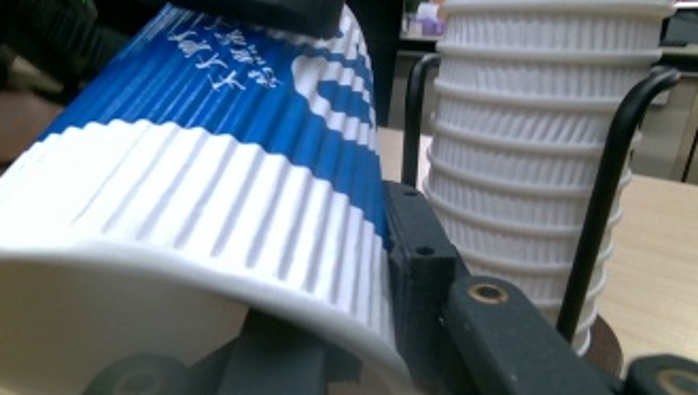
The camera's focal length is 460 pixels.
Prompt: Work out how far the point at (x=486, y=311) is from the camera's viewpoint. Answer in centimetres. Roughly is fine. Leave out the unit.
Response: 7

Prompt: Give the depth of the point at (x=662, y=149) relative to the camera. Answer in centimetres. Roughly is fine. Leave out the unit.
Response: 143

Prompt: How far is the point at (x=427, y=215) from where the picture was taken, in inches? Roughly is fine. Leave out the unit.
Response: 4

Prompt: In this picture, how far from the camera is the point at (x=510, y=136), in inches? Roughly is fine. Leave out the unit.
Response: 6

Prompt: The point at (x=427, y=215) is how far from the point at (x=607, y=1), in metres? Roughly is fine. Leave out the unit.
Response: 0.10

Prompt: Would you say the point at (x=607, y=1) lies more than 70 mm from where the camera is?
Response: Yes

